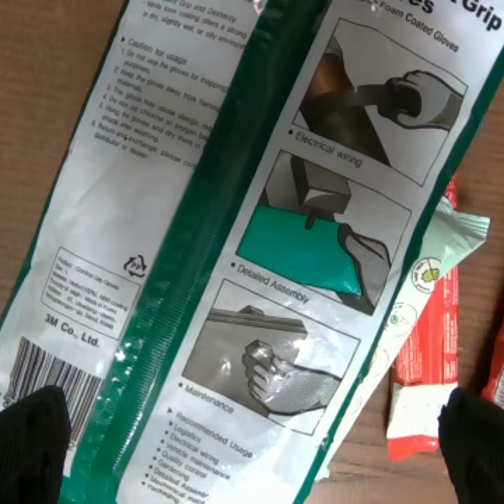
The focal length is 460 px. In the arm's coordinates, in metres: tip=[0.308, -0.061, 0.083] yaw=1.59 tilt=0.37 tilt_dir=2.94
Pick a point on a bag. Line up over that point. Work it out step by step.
Bag: at (249, 279)
Going straight down, the gripper lands at: (233, 339)
Offset right in the picture ≈ 0.005 m
Offset up in the picture ≈ 0.021 m
Picture right, in the arm's axes = (cos(yaw), sin(yaw)) = (cos(1.59), sin(1.59)) = (-0.019, 1.000)
Picture up, in the arm's axes = (-sin(yaw), cos(yaw)) = (-1.000, -0.019)
Move = offset right · picture right + offset up · picture up = 0.005 · (-0.019, 1.000) + 0.021 · (-1.000, -0.019) = (-0.021, 0.005) m
New position = tip + move = (0.308, -0.061) + (-0.021, 0.005) = (0.287, -0.056) m
Length of the move = √((-0.021)² + 0.005²) = 0.022 m
Lined up to begin with (within 0.02 m)? 0.022 ≥ 0.02, so no
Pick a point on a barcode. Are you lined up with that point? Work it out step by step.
Barcode: at (41, 370)
Going straight down, the gripper lands at: (233, 339)
Offset right in the picture ≈ -0.068 m
Offset up in the picture ≈ -0.015 m
Picture right, in the arm's axes = (cos(yaw), sin(yaw)) = (cos(1.59), sin(1.59)) = (-0.019, 1.000)
Picture up, in the arm's axes = (-sin(yaw), cos(yaw)) = (-1.000, -0.019)
Move = offset right · picture right + offset up · picture up = -0.068 · (-0.019, 1.000) + (-0.015) · (-1.000, -0.019) = (0.016, -0.068) m
New position = tip + move = (0.308, -0.061) + (0.016, -0.068) = (0.324, -0.129) m
Length of the move = √(0.016² + (-0.068)²) = 0.070 m
Lined up (within 0.02 m)? 0.070 ≥ 0.02, so no
